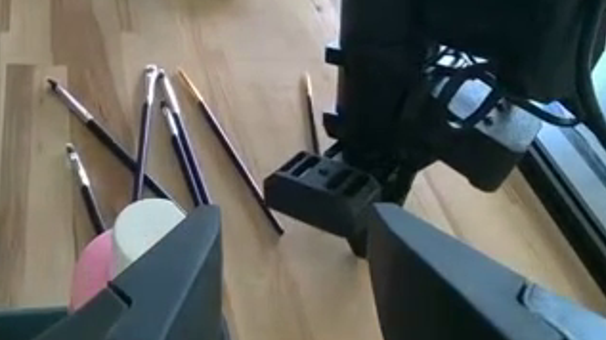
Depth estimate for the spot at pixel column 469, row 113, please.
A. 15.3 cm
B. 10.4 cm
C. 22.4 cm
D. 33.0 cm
D
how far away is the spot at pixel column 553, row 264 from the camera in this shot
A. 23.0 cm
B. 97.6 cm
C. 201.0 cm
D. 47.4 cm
D
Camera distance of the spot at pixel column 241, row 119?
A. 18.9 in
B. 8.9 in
A
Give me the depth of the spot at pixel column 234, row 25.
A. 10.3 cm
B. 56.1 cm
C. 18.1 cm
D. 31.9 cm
B
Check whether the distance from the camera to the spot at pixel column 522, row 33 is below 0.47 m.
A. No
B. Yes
B
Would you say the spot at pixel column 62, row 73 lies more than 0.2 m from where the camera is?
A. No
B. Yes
B
